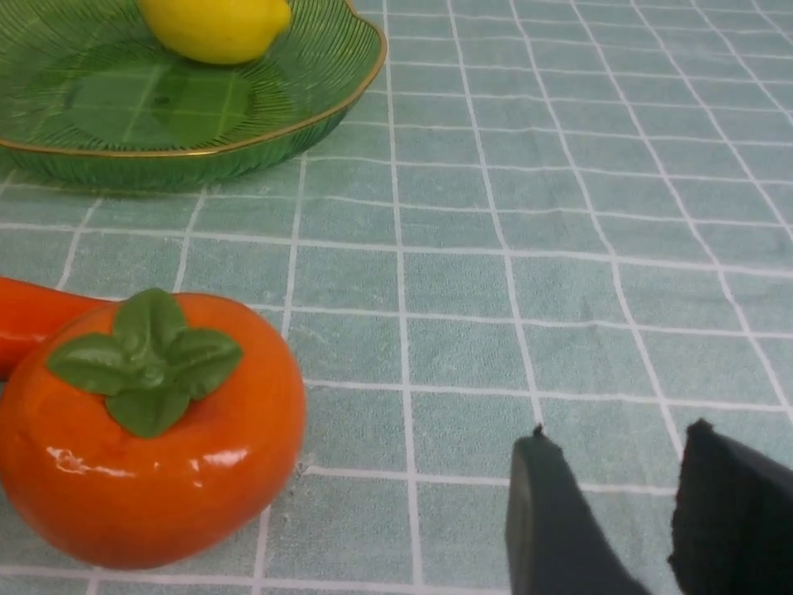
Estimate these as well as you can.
- the persimmon at x=149, y=418 measured width: 88 mm.
- estimated depth of the persimmon at x=149, y=418: 196 mm.
- real distance the yellow lemon at x=219, y=31 to the persimmon at x=149, y=418: 307 mm.
